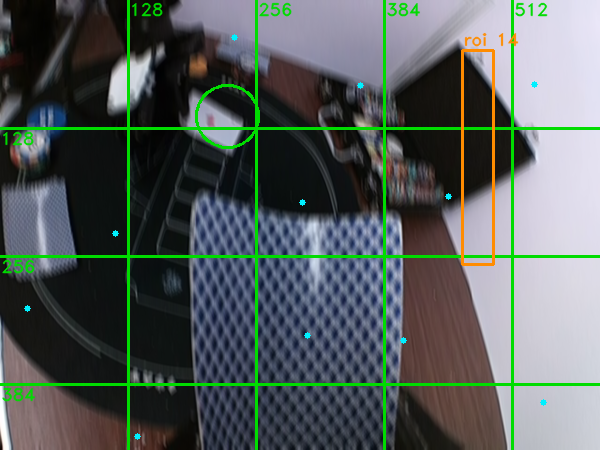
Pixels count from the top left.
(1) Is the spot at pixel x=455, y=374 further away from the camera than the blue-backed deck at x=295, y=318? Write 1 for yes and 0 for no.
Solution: 1
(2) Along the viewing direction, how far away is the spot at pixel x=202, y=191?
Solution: Maybe 33.7 cm.
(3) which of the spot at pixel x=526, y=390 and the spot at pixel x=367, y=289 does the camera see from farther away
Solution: The spot at pixel x=526, y=390 is the farther one.
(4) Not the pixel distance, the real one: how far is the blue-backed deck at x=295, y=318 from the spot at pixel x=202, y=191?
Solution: About 29.2 cm, straight-line.
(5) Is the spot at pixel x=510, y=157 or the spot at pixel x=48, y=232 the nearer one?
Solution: The spot at pixel x=48, y=232, by the look of it.
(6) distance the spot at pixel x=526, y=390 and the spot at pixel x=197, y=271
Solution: Somewhere around 64.5 cm.
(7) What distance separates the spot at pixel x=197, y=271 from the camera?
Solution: Roughly 6.7 cm from the viewpoint.
